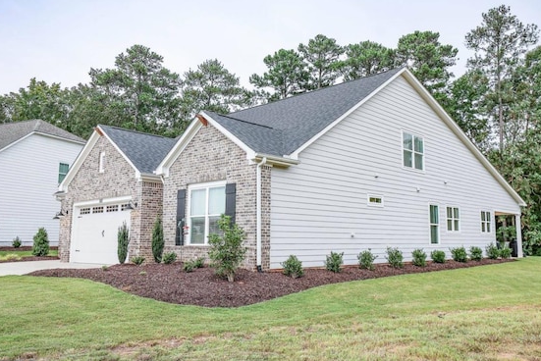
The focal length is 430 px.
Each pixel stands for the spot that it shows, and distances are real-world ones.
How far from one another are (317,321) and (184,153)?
7.94m

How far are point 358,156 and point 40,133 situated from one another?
19307 millimetres

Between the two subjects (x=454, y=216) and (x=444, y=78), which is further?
(x=444, y=78)

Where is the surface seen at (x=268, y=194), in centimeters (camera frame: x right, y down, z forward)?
(-4, 35, 1057)

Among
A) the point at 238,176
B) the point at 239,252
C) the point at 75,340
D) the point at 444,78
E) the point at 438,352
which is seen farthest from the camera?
the point at 444,78

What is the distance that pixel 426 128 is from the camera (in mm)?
16121

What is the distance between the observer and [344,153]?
12.6m

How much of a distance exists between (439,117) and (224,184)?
998 centimetres

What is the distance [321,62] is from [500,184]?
18.8 metres

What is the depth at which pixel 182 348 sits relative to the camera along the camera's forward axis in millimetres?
4761

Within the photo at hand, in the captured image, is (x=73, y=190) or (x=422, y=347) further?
(x=73, y=190)

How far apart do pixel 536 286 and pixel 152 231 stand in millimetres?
10822

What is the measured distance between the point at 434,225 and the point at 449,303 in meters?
8.15

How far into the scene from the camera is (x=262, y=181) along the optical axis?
34.5ft

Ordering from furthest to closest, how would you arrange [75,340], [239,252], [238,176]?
[238,176] → [239,252] → [75,340]

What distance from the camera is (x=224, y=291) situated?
8.03 meters

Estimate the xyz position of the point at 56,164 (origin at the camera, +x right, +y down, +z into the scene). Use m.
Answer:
(-12.35, -0.95, 25.20)

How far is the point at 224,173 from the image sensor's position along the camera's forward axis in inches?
450

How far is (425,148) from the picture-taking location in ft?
52.1

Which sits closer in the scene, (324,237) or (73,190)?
(324,237)

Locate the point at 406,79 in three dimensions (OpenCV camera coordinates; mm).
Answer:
(5021, -3703, 15483)

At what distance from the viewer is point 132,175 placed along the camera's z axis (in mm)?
14159

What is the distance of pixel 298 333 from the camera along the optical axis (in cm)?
544
